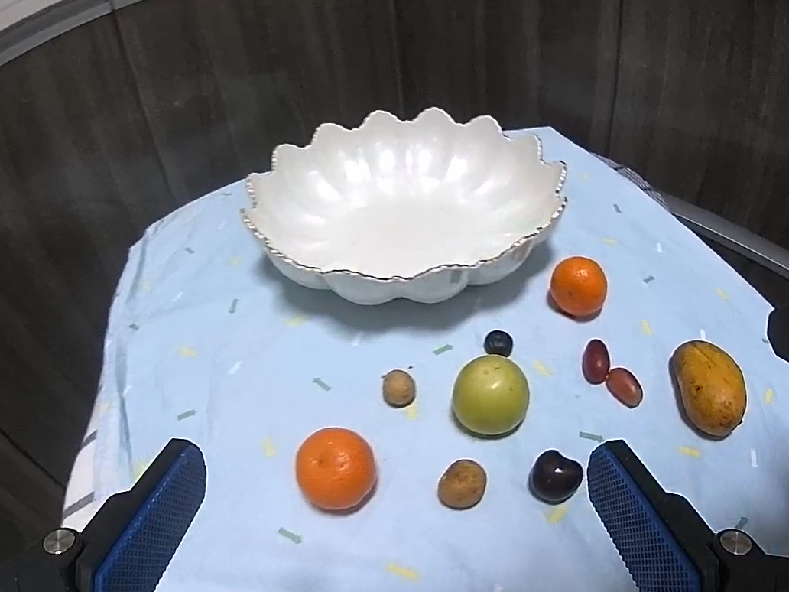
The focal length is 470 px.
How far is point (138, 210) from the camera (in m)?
0.527
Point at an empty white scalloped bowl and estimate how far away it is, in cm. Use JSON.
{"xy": [401, 219], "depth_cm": 45.0}
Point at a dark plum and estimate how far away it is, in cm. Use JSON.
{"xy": [554, 476], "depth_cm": 23.5}
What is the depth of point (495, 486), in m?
0.255
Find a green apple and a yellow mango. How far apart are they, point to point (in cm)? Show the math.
Green apple: pixel (491, 396), depth ≈ 25.9 cm
Yellow mango: pixel (709, 388), depth ≈ 24.5 cm
Difference across the image ≈ 14.3 cm
Depth difference = 25.9 − 24.5 = 1.4 cm
Straight-line distance = √(difference across the image² + depth difference²) = √(14.3² + 1.4²) = 14.4 cm
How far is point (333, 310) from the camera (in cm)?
37.5
